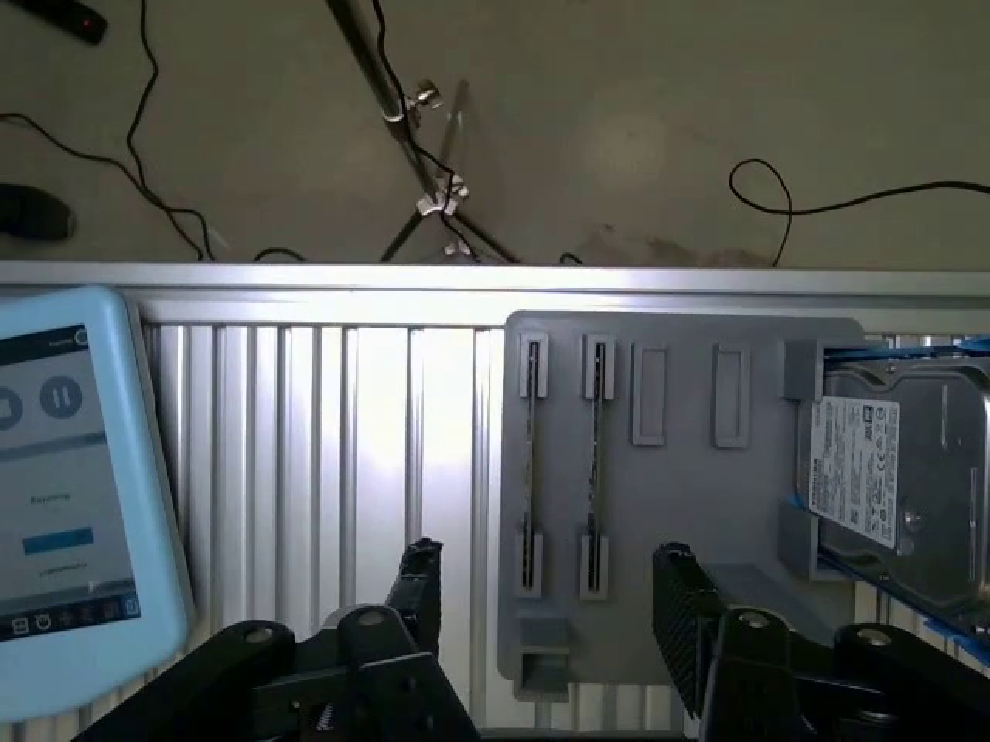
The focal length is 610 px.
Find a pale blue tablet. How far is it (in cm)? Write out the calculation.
Location: (95, 580)
Endpoints: (95, 288), (95, 697)
Size in pixels = 697 − 288 = 409 px
True size ≈ 22.3 cm
Depth = focal length × true size ÷ size in pixels = 610 × 22.3 ÷ 409 = 33.3 cm
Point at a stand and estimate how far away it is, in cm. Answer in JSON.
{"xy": [435, 201], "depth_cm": 81.9}
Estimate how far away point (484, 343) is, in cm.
36.6
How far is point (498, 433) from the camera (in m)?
0.363
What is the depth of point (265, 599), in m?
0.364
